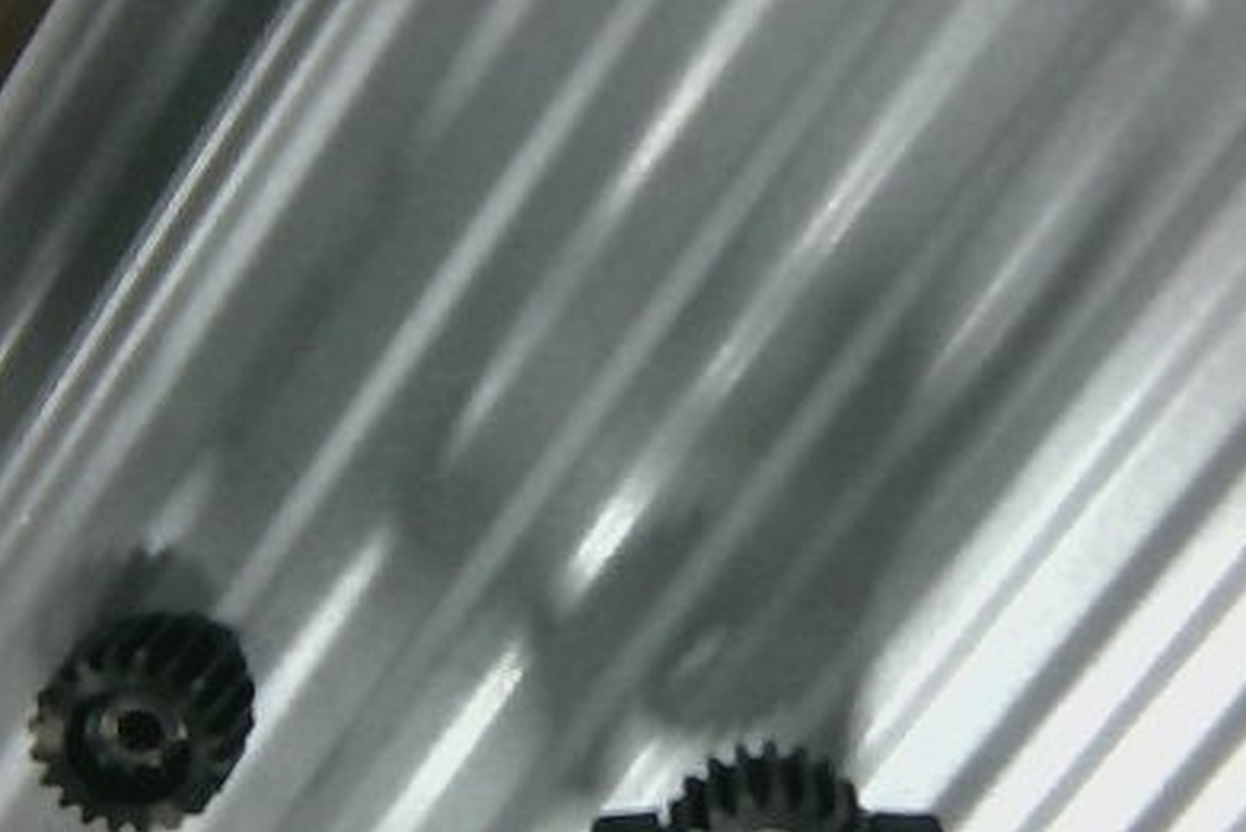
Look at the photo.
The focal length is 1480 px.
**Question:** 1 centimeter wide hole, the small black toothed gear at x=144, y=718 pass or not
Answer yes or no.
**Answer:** no

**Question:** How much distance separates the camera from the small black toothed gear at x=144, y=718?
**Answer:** About 6.3 inches from the camera.

